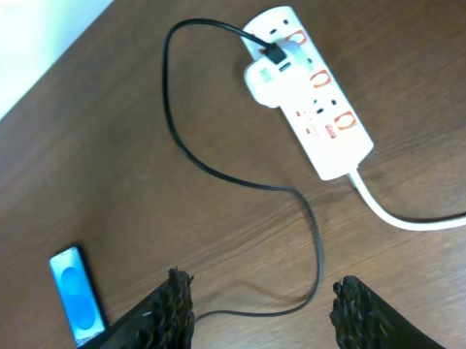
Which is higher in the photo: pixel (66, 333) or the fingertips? The fingertips
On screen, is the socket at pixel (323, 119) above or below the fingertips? Above
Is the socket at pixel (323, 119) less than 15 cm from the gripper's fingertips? Nope
